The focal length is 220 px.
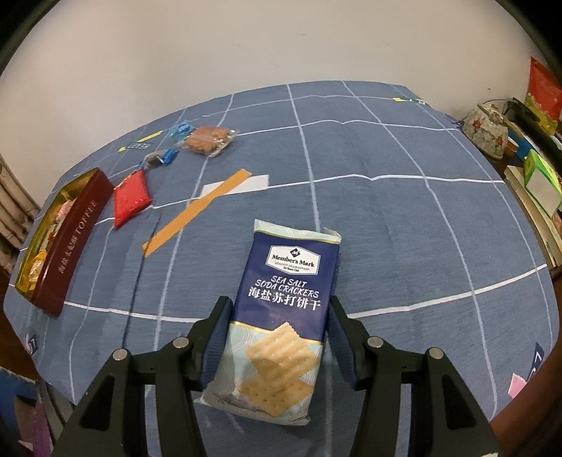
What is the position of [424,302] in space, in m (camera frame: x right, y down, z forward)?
(0.101, 0.041, 0.120)

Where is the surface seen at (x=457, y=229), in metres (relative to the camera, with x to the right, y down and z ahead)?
(0.163, -0.012, 0.144)

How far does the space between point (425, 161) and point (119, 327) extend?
1.175 feet

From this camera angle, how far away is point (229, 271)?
0.521 feet

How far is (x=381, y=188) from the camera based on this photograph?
0.181m

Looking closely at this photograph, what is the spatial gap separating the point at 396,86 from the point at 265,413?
59.8cm

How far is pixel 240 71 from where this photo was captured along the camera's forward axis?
0.367m

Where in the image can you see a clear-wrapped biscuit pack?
(207, 139)

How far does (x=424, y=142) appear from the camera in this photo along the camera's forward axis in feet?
0.715

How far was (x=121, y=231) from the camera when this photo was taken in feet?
0.688

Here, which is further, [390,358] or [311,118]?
[311,118]

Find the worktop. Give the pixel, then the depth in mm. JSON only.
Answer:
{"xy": [386, 229], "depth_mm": 157}

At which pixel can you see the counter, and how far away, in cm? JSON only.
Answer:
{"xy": [386, 147], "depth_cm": 21.6}

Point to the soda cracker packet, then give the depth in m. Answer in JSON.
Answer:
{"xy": [281, 309], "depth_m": 0.107}

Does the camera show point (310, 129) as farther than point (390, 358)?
Yes

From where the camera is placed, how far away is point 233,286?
0.498 ft

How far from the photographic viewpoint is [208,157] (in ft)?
0.845

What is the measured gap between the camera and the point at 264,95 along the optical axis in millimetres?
369

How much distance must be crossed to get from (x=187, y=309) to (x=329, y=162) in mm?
192

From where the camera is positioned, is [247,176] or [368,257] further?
[247,176]

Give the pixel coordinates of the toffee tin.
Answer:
[76, 242]

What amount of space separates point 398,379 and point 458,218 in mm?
177
